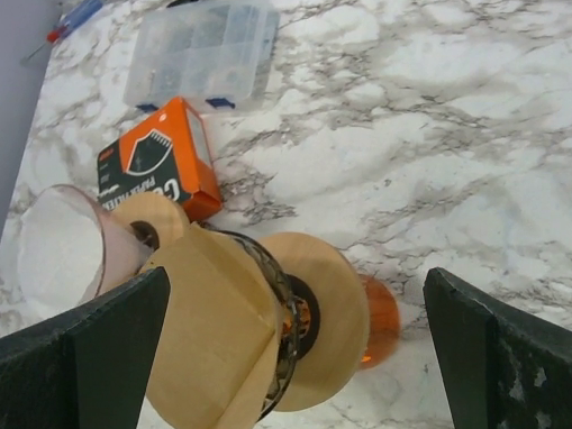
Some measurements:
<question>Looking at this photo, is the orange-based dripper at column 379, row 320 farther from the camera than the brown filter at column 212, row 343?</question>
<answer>Yes.</answer>
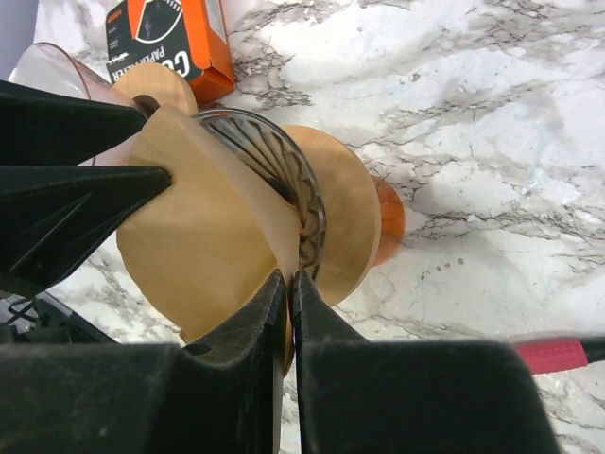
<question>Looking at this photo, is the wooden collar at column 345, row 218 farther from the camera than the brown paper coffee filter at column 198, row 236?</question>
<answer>Yes.</answer>
